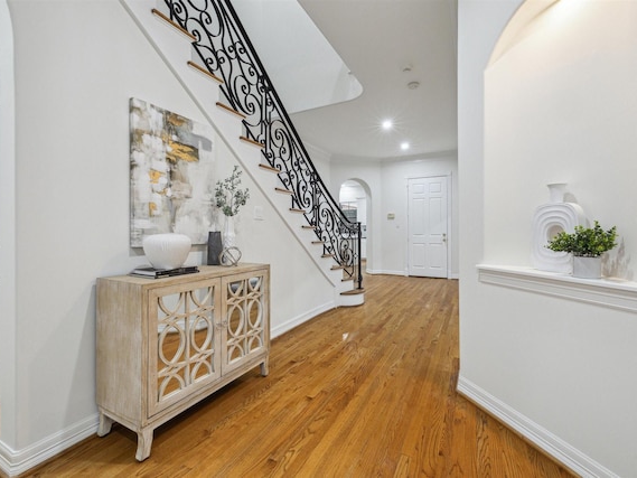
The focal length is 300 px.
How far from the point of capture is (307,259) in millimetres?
3554

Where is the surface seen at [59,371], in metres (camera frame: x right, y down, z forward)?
(-1.25, 0.64, 1.46)

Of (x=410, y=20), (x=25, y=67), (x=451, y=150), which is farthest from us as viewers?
(x=451, y=150)

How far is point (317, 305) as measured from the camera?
376cm

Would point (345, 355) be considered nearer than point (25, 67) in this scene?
No

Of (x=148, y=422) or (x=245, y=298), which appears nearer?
(x=148, y=422)

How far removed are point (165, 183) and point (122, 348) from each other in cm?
101

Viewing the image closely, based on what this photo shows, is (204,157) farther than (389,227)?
No

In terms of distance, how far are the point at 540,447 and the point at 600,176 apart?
1.34 metres

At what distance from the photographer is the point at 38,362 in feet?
4.55

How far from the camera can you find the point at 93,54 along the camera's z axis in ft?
5.12

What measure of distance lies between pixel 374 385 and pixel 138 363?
4.79ft

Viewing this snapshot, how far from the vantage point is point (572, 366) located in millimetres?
1333

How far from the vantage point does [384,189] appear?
23.4 feet

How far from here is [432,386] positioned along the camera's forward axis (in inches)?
79.5

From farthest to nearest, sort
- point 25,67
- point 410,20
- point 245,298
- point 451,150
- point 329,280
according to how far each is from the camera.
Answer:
point 451,150 > point 329,280 > point 410,20 > point 245,298 > point 25,67

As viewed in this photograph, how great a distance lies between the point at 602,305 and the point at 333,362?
1773mm

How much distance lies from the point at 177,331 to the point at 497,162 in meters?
2.11

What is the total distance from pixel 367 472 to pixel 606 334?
117 centimetres

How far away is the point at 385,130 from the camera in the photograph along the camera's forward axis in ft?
16.2

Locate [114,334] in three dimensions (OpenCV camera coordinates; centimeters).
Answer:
(-101, 47, 149)

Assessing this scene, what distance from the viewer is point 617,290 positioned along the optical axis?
1.16 metres

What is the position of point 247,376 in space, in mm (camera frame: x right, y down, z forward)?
(-526, 1031, 2233)
